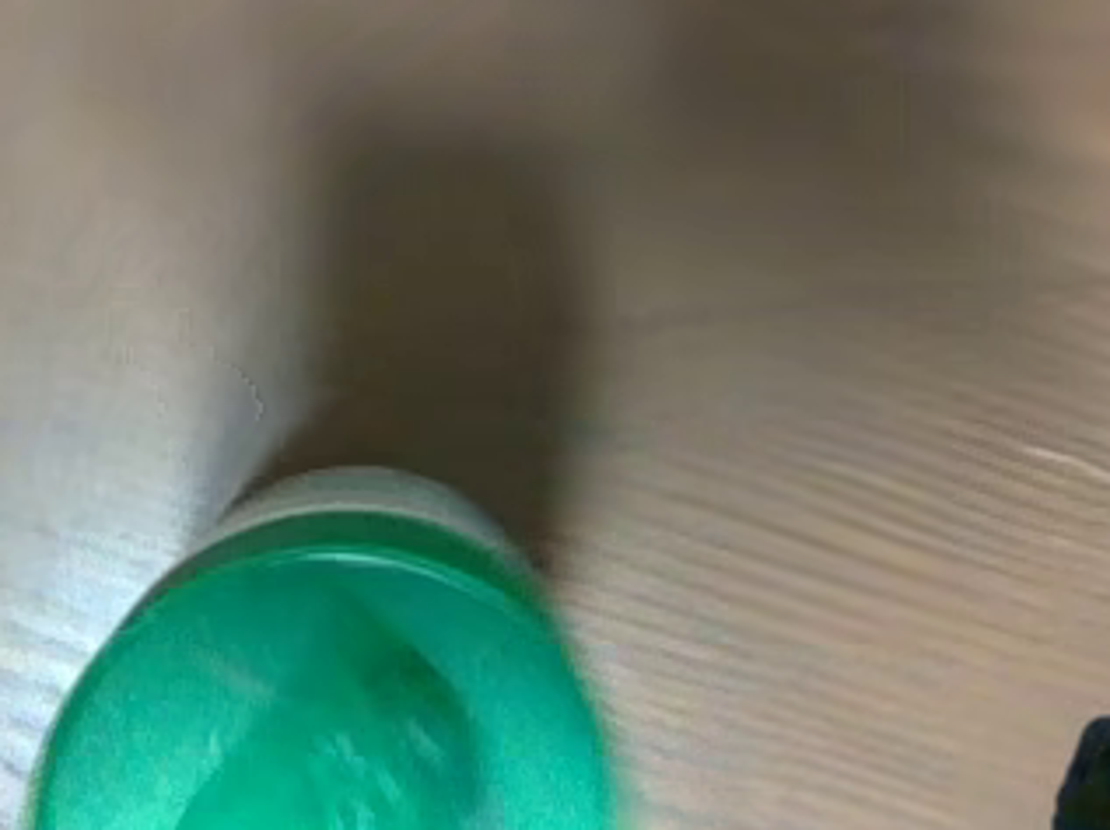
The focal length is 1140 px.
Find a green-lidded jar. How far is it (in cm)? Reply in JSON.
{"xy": [330, 782], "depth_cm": 12.7}
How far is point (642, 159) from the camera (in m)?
0.219
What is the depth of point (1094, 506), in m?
0.230
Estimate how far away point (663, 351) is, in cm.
22.0
